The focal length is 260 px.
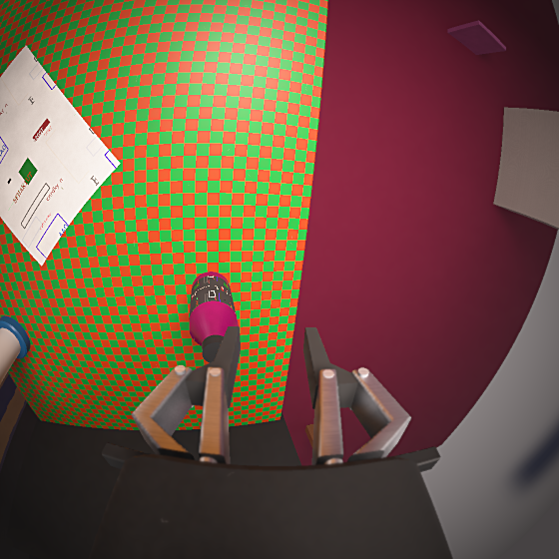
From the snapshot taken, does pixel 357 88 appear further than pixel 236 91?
Yes

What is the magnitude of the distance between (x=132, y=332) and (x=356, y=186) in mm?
1034

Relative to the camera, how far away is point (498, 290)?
185.0 cm

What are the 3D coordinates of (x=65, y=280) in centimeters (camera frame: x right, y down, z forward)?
(-33.3, 0.2, 30.5)

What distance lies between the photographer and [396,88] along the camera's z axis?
35.02 inches

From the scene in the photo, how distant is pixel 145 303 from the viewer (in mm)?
361

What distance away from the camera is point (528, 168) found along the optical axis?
1013 millimetres

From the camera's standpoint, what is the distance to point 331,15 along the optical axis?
2.215 ft

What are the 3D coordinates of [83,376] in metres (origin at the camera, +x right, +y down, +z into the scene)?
(-0.387, 0.192, 0.381)

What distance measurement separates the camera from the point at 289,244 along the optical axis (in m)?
0.385

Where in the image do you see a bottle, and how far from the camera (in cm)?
[211, 312], 27.7 cm

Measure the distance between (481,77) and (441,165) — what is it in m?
0.818

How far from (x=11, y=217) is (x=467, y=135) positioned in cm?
191.1

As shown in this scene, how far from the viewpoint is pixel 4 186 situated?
210mm

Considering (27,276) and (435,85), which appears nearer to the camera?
(27,276)

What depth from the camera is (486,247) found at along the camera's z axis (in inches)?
59.77

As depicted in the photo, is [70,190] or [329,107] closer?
[70,190]

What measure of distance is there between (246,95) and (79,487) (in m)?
0.773
